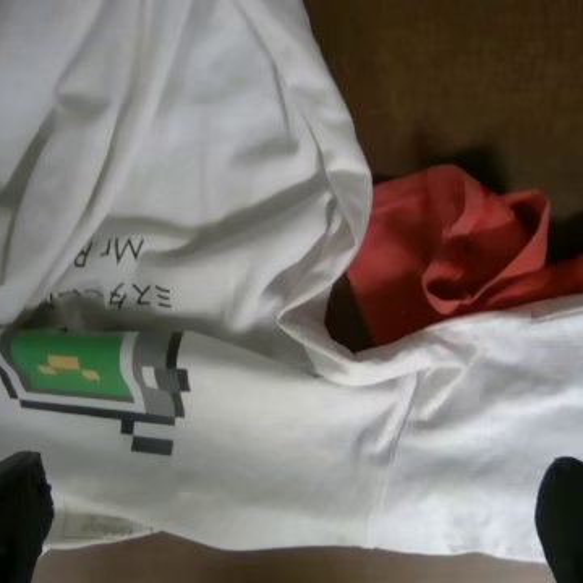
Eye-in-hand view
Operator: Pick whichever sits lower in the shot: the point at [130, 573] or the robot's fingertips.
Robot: the point at [130, 573]
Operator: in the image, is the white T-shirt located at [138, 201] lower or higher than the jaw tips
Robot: higher
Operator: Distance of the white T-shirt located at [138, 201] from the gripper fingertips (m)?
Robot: 0.240 metres
